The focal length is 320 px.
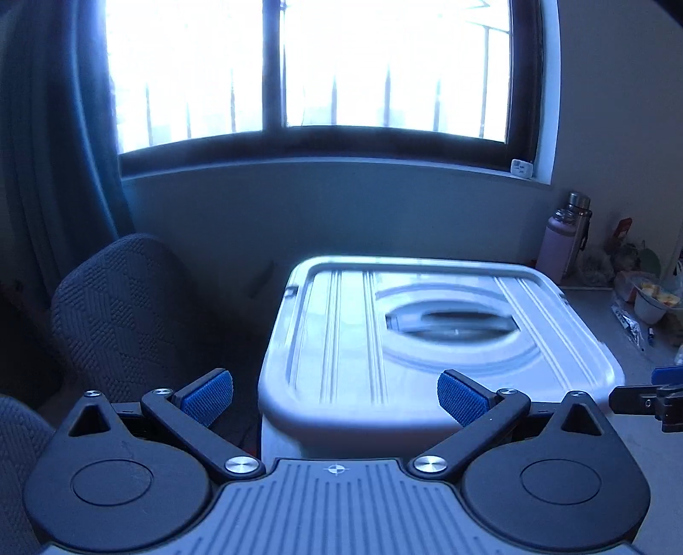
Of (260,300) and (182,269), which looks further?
(260,300)

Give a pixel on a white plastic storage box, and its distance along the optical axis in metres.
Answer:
(427, 342), 0.275 metres

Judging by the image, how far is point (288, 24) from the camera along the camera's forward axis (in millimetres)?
586

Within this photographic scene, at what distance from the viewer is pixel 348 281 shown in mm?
344

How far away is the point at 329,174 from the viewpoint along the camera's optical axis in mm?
686

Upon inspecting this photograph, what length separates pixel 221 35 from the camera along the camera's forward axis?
0.577 m

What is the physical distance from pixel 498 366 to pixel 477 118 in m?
0.794

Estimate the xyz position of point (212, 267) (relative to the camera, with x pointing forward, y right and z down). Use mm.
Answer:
(793, -333, -79)

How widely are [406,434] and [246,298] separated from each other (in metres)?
0.728

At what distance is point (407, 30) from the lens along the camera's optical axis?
0.606 meters

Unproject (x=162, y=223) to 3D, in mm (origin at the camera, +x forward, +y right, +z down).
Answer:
(723, -455, -191)

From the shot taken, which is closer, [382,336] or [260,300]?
[382,336]

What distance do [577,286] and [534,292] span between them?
1.790 feet

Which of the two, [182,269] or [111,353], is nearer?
[111,353]

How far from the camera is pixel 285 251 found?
2.551 ft

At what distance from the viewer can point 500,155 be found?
2.516 ft

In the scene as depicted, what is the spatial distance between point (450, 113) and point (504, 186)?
25.8 cm

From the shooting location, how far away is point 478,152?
2.529 ft
